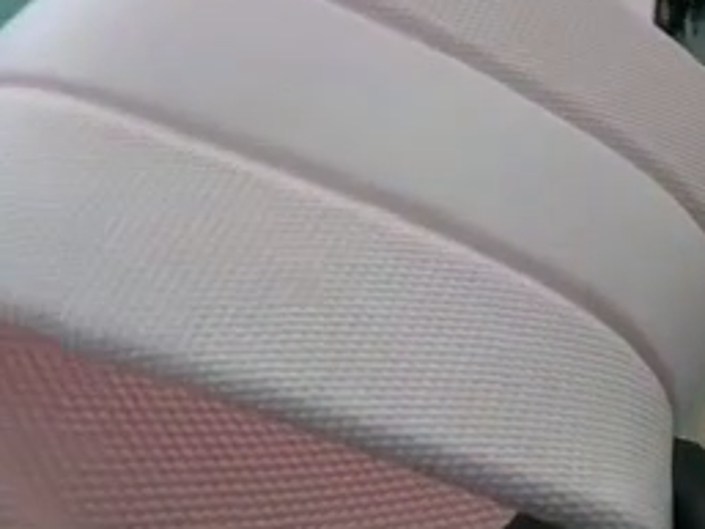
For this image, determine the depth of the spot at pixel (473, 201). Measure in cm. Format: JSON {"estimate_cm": 9.7}
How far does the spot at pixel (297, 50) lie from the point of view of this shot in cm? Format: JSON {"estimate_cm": 10.2}
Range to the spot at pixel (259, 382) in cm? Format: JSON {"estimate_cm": 8.1}
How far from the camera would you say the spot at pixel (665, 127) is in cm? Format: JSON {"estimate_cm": 10.4}
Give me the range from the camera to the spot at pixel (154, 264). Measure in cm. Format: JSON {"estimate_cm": 8.7}
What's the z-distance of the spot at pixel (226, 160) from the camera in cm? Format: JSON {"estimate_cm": 9.6}
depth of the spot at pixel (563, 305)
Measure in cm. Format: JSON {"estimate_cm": 9.3}
